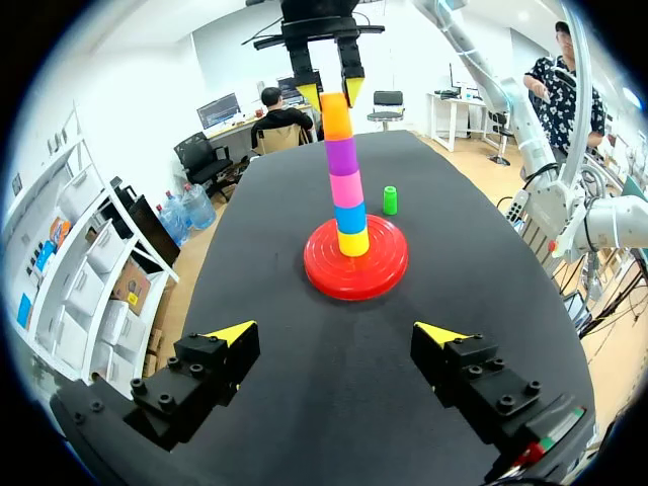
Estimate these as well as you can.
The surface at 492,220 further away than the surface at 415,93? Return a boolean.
false
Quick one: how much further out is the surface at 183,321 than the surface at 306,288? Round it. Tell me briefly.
Something like 79 centimetres.
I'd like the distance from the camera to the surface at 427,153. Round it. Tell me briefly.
Somewhere near 63 centimetres.
